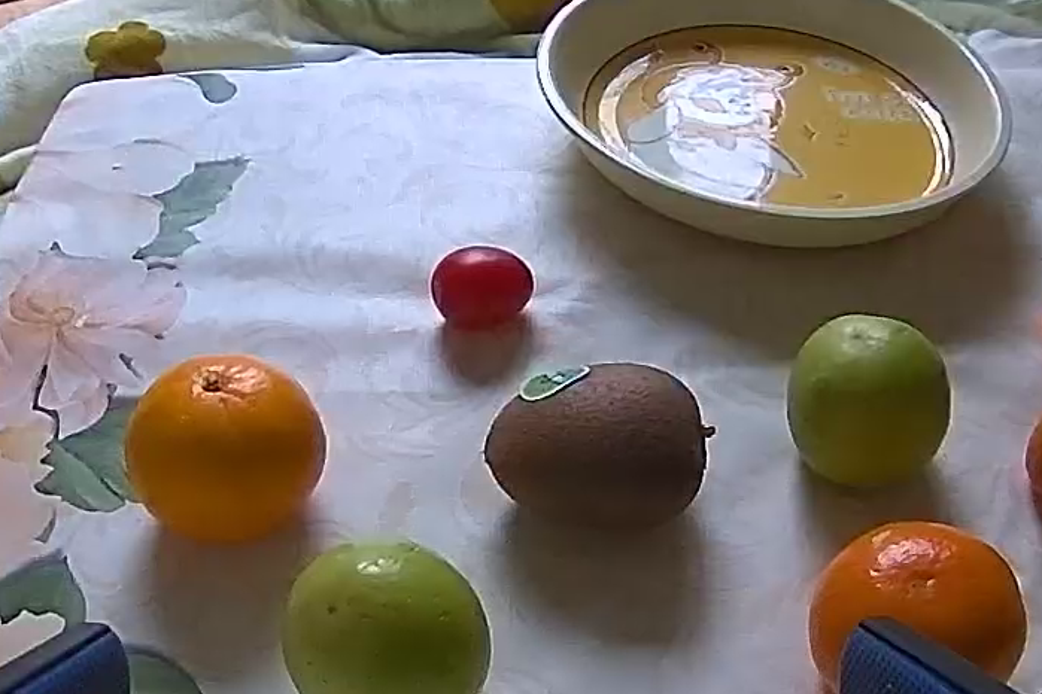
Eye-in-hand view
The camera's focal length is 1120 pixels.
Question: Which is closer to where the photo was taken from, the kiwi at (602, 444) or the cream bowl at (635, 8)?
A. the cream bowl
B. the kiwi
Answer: B.

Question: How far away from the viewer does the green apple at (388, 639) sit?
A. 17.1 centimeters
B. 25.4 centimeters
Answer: B.

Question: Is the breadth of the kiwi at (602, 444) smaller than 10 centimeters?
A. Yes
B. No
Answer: A.

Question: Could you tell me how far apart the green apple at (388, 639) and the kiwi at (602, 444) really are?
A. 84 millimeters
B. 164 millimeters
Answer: A.

